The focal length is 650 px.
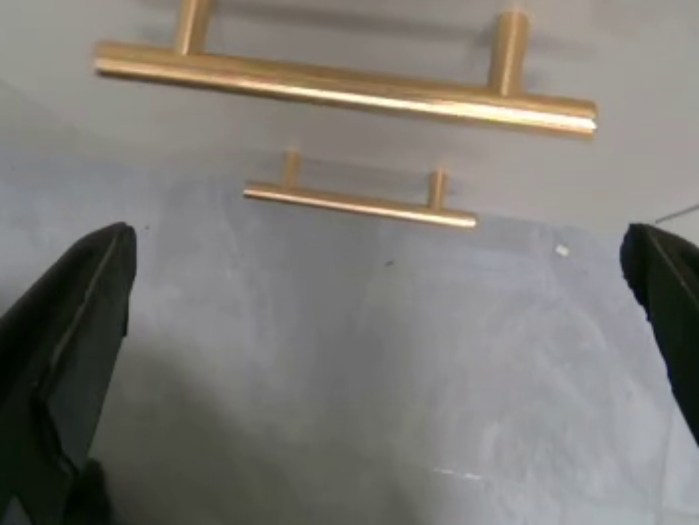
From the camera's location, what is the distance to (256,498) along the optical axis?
22.99 inches

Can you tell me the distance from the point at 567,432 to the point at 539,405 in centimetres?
3.3

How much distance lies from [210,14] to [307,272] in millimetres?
392

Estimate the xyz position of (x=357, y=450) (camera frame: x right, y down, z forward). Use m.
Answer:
(0.007, 0.166, 0.573)

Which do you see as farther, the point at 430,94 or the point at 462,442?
the point at 462,442

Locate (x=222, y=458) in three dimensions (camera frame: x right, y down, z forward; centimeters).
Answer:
(-11.5, 17.7, 58.5)

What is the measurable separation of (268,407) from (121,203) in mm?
229

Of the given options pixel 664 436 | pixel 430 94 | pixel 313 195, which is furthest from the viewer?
pixel 664 436

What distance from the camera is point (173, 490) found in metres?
0.59

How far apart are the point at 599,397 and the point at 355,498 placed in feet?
0.75

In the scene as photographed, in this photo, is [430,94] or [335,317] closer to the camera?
[430,94]

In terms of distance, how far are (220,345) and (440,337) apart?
0.20 meters

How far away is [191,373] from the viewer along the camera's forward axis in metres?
0.58

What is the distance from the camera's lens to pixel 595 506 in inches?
21.86

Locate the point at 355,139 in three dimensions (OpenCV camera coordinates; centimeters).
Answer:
(0.3, -6.0, 31.4)

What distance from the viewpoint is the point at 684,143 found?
25.0 cm

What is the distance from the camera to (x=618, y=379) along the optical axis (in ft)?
1.83

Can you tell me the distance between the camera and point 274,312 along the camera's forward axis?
57.9cm

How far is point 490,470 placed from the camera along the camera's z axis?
0.56 m

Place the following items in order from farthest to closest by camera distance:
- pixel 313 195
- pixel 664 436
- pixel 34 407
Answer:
pixel 664 436 → pixel 313 195 → pixel 34 407

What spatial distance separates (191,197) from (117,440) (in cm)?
23.4

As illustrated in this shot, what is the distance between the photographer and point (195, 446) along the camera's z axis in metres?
0.59
